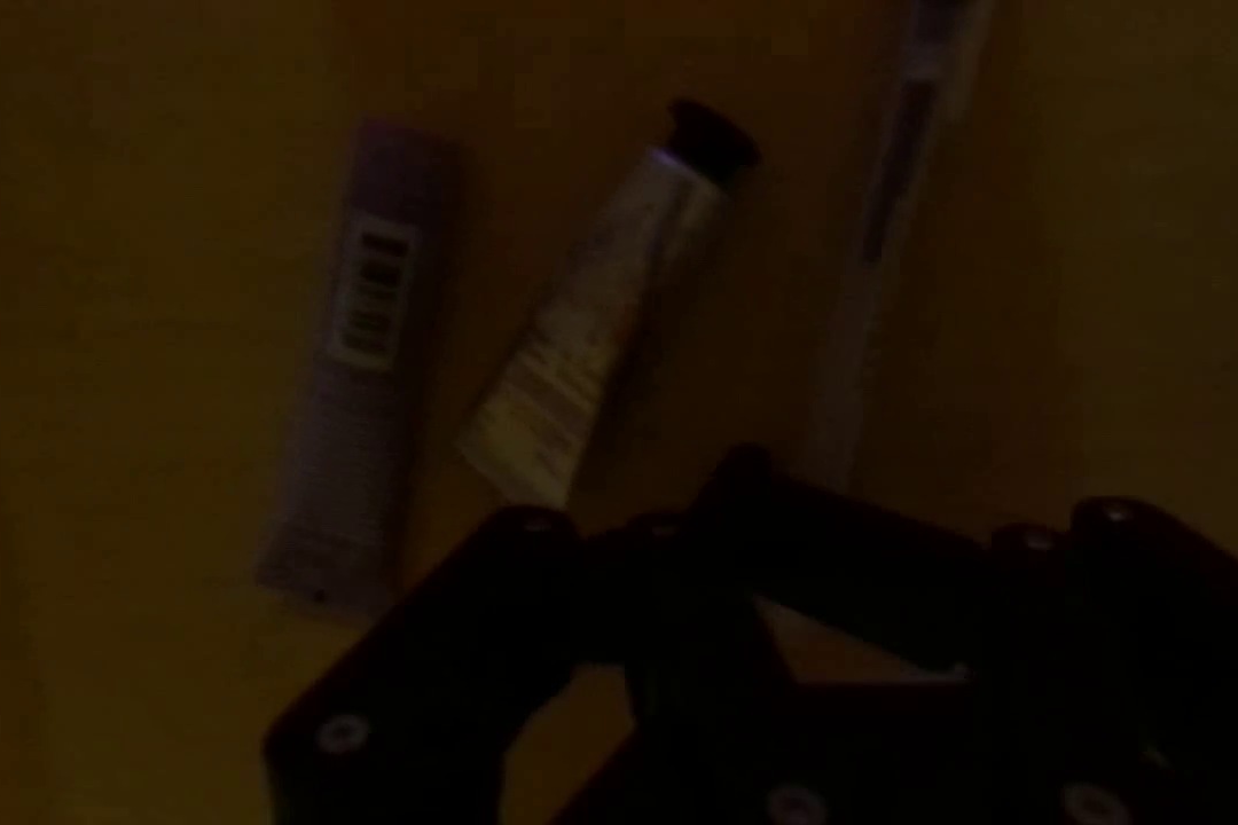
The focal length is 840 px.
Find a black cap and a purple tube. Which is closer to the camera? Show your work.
Black cap: pixel (707, 144), depth ~ 14.4 cm
Purple tube: pixel (326, 563), depth ~ 16.5 cm
Comparison: 14.4 < 16.5
Closer: black cap
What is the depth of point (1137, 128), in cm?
14.7
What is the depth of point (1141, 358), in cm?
15.3
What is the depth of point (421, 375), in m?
0.160
